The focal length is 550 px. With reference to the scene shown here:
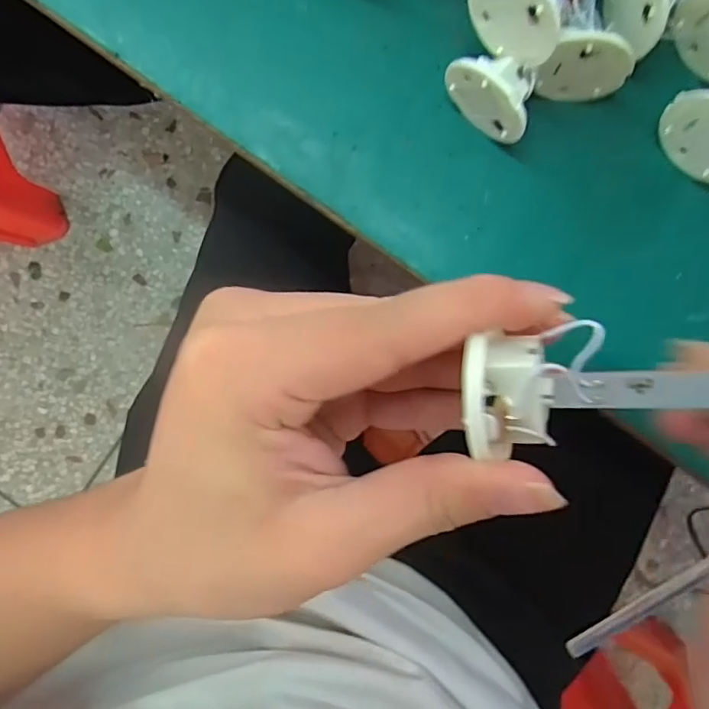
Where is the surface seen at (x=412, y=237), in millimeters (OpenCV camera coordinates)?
(26, -52, 244)

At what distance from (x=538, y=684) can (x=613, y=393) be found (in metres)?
0.327

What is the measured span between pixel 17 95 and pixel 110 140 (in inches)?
13.86

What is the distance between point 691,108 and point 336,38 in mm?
148

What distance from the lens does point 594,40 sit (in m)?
0.204

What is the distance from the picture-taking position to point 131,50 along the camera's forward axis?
0.814 ft

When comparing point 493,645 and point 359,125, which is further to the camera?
point 493,645

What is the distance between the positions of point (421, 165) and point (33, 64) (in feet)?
2.071

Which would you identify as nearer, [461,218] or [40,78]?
[461,218]

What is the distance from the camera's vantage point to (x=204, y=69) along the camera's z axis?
0.246 meters

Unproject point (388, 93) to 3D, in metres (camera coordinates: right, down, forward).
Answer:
(0.015, -0.114, 0.243)

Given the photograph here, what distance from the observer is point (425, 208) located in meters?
0.245

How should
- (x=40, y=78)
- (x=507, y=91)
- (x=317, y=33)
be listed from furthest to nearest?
(x=40, y=78), (x=317, y=33), (x=507, y=91)

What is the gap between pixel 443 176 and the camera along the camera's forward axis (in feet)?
0.800

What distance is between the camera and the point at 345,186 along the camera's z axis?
24.6 centimetres

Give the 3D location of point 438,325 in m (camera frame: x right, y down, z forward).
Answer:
(0.019, -0.007, 0.125)

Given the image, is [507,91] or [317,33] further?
[317,33]

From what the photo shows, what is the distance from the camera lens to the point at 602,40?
203mm

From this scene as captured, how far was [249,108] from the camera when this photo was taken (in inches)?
9.64

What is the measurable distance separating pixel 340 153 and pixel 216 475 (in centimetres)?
17.0

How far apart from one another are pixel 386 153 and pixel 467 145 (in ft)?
0.117

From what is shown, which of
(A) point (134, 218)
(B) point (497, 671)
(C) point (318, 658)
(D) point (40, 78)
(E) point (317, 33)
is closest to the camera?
(E) point (317, 33)

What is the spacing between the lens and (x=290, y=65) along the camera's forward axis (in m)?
0.244
